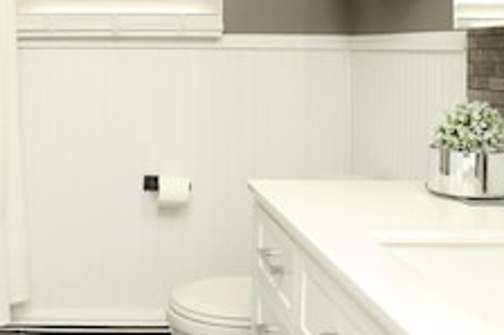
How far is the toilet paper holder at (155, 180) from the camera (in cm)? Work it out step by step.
Opposite edges: (142, 183), (190, 183)
Actual size: about 18.4 cm
Apparent size = 190 - 142 = 48 px
Focal length: about 820 px
Depth = focal length * actual size / apparent size = 820 * 18.4 / 48 = 314.3 cm
